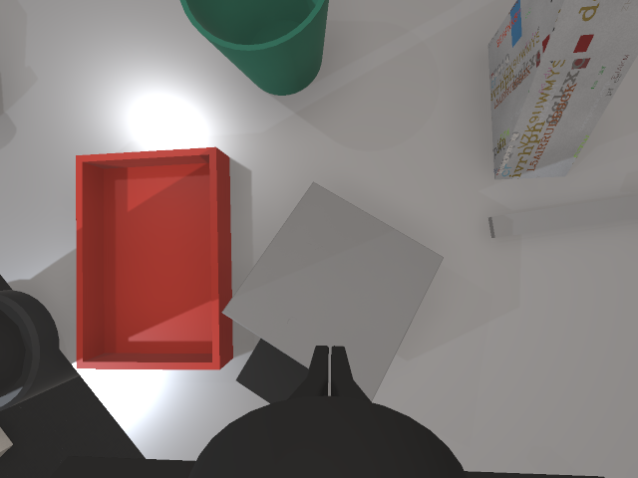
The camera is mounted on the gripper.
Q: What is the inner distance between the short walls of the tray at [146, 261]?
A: 14 centimetres
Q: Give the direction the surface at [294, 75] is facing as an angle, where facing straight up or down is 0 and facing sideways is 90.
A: 81 degrees
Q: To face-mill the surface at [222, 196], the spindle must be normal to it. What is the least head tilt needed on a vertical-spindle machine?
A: 90 degrees
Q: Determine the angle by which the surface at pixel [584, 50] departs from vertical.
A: 37 degrees
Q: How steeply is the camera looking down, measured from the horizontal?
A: 84 degrees
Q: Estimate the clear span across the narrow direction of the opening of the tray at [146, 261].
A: 9 centimetres
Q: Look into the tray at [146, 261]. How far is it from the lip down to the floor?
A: 2 centimetres
